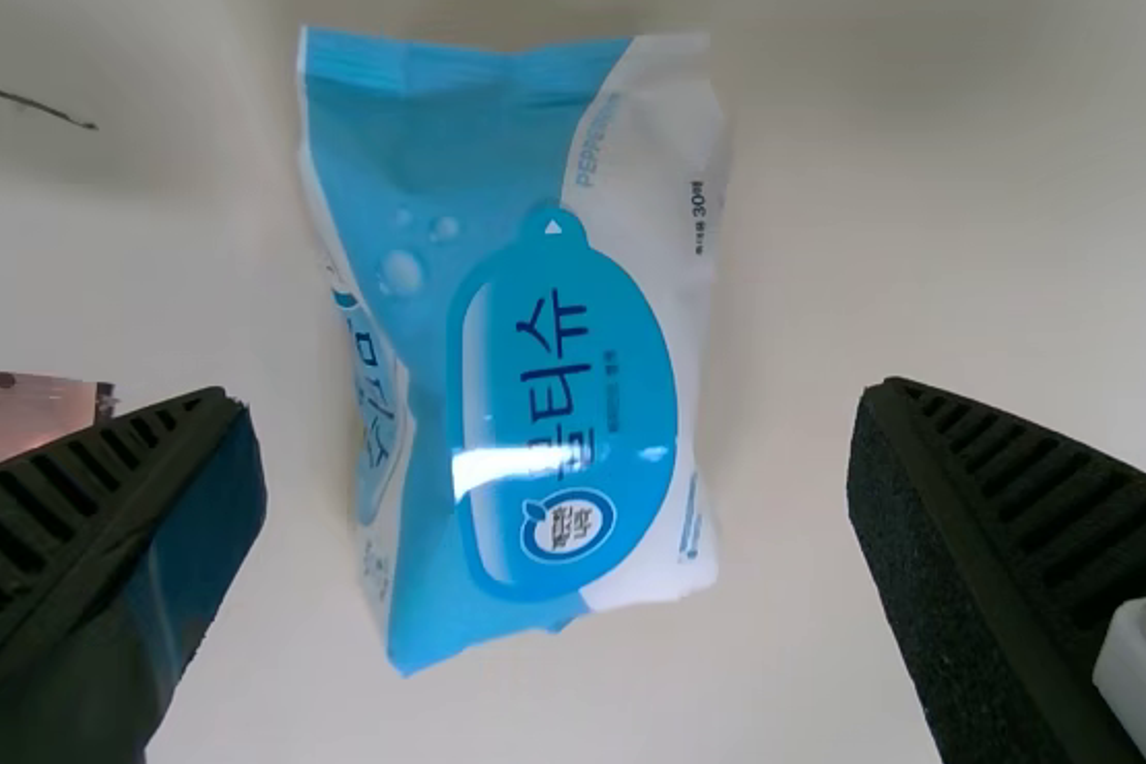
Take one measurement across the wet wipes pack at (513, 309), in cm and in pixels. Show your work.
Physical size: about 11.5 cm
Edges: (513, 54), (513, 630)
Size in the image = 630 - 54 = 576 px
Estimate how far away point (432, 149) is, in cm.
14.1
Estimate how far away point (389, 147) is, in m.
0.140
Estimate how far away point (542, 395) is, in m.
0.146
